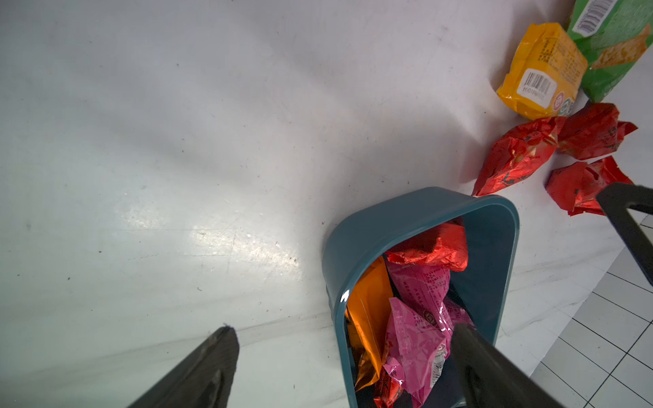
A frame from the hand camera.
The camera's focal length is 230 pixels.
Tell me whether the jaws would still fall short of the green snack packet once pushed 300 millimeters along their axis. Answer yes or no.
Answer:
no
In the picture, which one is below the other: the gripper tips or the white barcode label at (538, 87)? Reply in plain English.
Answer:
The gripper tips appear below the white barcode label at (538, 87) in the picture.
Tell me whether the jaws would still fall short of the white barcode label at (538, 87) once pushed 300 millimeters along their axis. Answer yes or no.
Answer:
no
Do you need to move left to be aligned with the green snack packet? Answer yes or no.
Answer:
no
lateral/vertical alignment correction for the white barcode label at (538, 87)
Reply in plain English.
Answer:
Before approaching the white barcode label at (538, 87), the arm must first move 169 millimeters right and 83 millimeters up.
